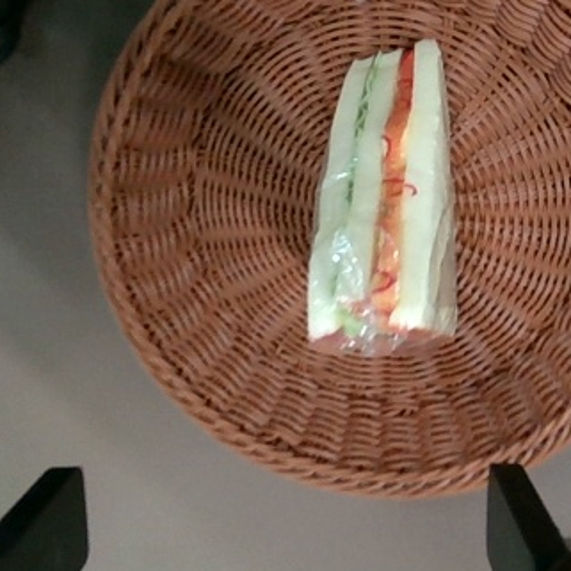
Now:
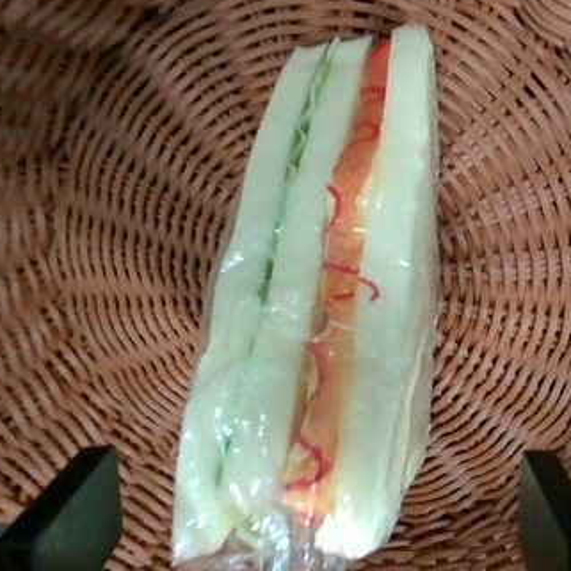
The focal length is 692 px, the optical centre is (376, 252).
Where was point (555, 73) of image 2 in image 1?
[522, 64]
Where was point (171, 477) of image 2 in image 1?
[277, 367]
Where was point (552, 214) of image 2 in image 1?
[528, 156]
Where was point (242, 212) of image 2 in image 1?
[331, 156]
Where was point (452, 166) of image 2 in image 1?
[459, 128]
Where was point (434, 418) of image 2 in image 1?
[461, 305]
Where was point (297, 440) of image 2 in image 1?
[376, 271]
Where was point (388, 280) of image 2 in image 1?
[422, 182]
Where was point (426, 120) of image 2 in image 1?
[438, 93]
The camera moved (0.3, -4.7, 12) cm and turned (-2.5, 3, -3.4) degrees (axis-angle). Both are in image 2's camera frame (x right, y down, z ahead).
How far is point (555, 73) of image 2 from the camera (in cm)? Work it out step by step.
Match in image 1: (522, 64)
Lens distortion: small
Without the rotation = (522, 64) rotated by (2.5, -3, 3.4) degrees = (498, 41)
Shift in x = 498 - 555 = -57 px
Pixels from centre = 498 - 376 = 122 px
Depth = (focal length · move right - pixels from centre · move ahead) / shift = (692 · 0.3 - 122 · 12) / (-57) = (207.6 - 1464) / (-57) = -1256.4 / (-57) = 22.0 cm
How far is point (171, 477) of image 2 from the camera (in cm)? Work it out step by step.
Match in image 1: (277, 367)
Lens distortion: small
Without the rotation = (277, 367) rotated by (2.5, -3, 3.4) degrees = (235, 330)
Shift in y = 330 - 477 = -147 px
Pixels from centre = 330 - 252 = 78 px
Depth = (focal length · move down - pixels from centre · move ahead) / shift = (692 · (-4.7) - 78 · 12) / (-147) = (-3252.4 - 936) / (-147) = -4188.4 / (-147) = 28.5 cm
